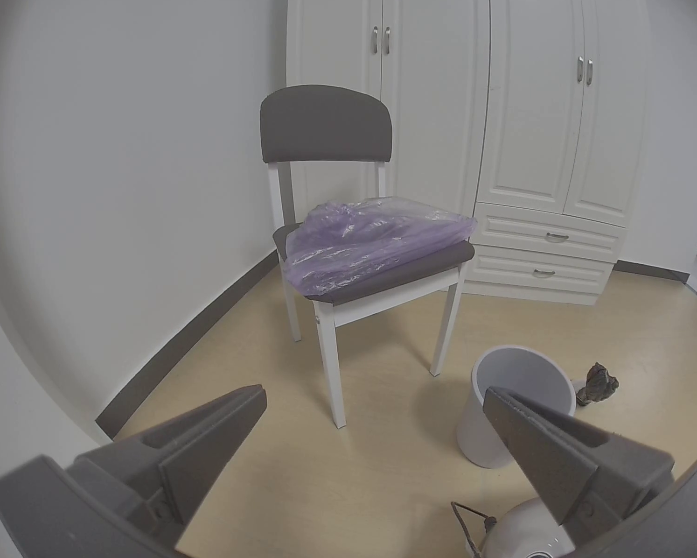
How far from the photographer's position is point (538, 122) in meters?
0.630

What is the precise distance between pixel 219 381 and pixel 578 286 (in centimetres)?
156.3

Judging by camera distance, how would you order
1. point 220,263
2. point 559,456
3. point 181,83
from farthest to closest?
1. point 220,263
2. point 181,83
3. point 559,456

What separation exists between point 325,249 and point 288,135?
0.378 meters

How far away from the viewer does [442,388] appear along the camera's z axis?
659 mm

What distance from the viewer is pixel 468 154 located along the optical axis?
0.779 metres

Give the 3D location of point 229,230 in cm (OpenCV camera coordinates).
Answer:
(-51.9, -20.4, 98.7)

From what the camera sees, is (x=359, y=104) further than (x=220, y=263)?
No

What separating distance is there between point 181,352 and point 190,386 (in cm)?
15.6

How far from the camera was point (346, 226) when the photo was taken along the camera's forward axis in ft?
1.543

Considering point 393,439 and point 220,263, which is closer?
point 393,439

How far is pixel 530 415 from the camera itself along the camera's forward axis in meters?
0.060

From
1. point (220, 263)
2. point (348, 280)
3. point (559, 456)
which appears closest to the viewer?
point (559, 456)

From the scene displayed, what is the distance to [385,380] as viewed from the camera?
70.2 cm

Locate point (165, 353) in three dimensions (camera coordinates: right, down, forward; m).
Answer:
(-0.631, 0.255, 0.707)

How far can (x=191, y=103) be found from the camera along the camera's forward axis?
2.136ft

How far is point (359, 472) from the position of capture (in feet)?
1.554

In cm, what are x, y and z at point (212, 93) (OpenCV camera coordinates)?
(-53.9, -69.8, 71.7)

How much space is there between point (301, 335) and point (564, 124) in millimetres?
1301

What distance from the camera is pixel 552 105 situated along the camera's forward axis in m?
0.575

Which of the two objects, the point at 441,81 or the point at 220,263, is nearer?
the point at 441,81

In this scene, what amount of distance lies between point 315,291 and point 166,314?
709 mm

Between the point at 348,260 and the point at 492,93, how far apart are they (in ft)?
2.862
